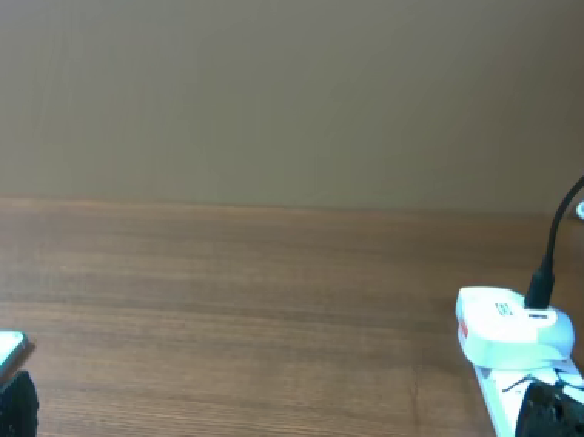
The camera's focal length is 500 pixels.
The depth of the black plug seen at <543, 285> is 336 mm.
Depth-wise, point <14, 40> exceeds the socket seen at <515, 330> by 248 mm.
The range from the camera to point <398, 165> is 612 mm.
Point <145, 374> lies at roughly 362 mm from the camera.
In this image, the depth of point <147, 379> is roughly 358 mm.
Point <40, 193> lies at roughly 658 mm from the camera.
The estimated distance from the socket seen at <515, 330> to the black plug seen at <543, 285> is 37 mm.
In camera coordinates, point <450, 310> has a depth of 441 mm.
